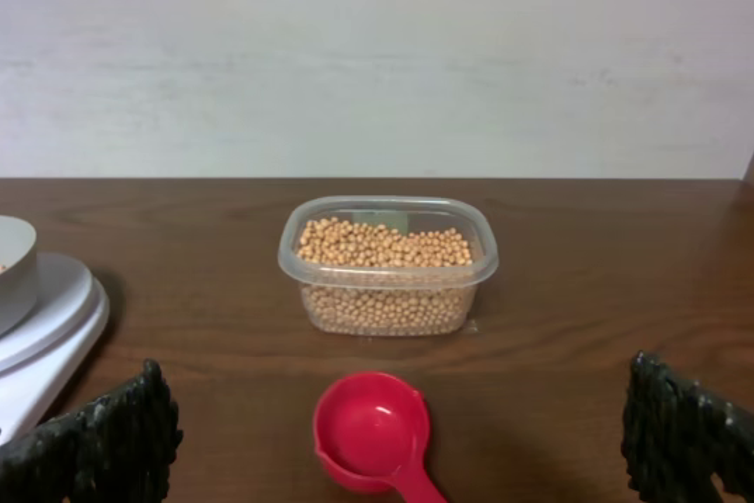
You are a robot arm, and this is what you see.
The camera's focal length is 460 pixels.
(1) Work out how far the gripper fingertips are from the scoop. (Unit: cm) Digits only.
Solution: 18.7
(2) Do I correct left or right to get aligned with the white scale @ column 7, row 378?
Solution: left
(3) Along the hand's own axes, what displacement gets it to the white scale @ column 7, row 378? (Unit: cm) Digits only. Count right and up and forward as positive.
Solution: (-23.8, -11.8, 14.7)
